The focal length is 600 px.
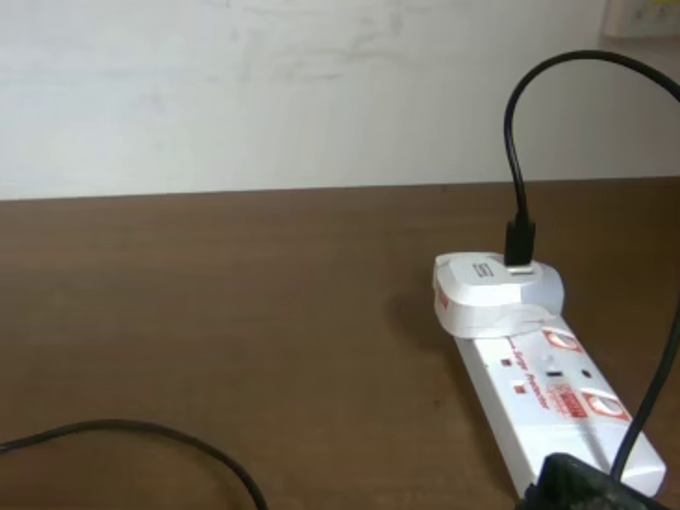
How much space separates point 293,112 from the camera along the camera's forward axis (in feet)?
1.913

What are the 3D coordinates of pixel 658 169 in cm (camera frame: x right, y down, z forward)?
(31.9, -8.7, 66.3)

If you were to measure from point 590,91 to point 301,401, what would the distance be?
43.5cm

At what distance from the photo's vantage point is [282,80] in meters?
0.566

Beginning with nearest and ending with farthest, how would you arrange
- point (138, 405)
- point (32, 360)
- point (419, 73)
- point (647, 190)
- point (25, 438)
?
1. point (25, 438)
2. point (138, 405)
3. point (32, 360)
4. point (419, 73)
5. point (647, 190)

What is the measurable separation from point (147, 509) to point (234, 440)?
0.060 metres

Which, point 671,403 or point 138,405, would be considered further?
point 671,403

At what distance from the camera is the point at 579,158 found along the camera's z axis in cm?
64.6

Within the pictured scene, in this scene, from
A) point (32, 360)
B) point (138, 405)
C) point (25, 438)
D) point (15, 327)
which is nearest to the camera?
point (25, 438)

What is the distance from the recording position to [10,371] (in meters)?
0.362

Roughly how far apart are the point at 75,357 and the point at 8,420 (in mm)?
62

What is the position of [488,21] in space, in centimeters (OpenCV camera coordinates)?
(13.0, -21.0, 56.4)

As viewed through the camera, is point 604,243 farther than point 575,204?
No

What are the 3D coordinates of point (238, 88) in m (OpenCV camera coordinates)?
(-0.098, -0.159, 0.565)

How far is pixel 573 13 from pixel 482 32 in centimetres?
8.0

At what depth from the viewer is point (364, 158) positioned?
61.7cm

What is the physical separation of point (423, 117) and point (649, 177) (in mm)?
248

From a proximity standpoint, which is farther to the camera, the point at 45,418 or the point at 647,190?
the point at 647,190

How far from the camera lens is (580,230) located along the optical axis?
22.05 inches

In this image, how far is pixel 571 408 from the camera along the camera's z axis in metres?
0.330

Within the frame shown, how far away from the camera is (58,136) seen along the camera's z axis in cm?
56.4

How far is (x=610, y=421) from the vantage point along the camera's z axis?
323mm

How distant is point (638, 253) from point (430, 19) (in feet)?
0.871
